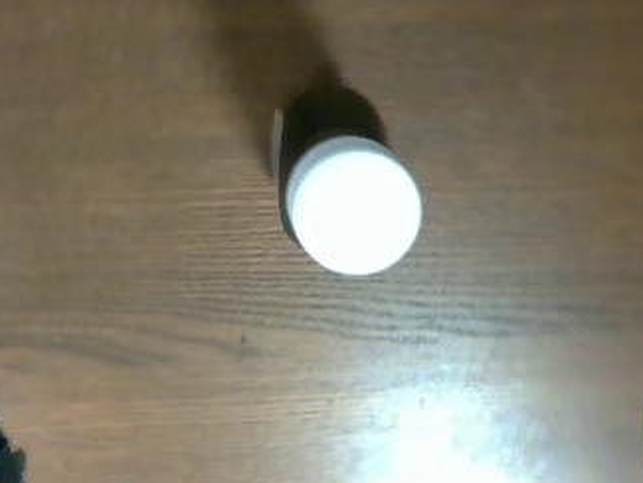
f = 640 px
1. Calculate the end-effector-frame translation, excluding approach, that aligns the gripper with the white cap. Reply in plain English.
Shift 1.3 centimeters right and 0.7 centimeters up.
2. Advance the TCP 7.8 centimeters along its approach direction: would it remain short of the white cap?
No
